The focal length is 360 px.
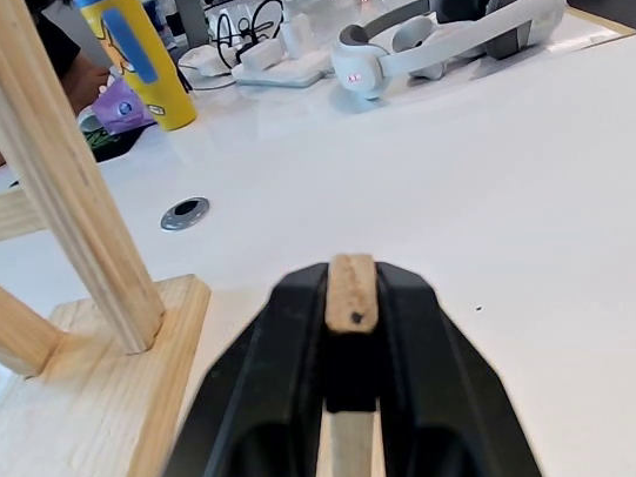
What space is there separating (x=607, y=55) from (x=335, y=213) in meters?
0.364

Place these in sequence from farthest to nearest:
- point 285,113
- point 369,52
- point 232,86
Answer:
point 232,86 > point 285,113 > point 369,52

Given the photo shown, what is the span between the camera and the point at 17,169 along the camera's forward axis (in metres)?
0.181

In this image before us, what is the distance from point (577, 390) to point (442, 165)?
9.09 inches

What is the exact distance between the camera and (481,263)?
0.799 feet

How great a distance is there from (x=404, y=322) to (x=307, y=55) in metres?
0.698

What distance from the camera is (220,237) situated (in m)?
0.370

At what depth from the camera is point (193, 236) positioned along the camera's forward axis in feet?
1.271

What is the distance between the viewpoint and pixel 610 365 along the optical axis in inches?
6.68

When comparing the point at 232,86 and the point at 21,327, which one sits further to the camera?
the point at 232,86

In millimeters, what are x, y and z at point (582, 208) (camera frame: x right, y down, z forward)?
(193, -22, 251)

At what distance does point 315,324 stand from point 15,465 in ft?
0.838

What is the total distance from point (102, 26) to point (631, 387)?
72.3 cm

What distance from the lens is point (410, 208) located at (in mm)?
312

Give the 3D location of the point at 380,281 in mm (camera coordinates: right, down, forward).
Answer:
(14, 10, 81)

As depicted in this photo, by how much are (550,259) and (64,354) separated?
0.353 metres

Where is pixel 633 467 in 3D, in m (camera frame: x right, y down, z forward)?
(0.136, 0.099, 0.138)

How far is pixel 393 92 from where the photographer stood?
19.81 inches

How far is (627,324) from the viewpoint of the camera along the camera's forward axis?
18.2 centimetres

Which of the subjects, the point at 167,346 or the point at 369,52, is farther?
the point at 369,52

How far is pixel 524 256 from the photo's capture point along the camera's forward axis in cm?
23.6

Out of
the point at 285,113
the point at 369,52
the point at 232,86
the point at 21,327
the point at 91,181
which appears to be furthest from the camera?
the point at 232,86

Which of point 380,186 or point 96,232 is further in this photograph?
point 380,186
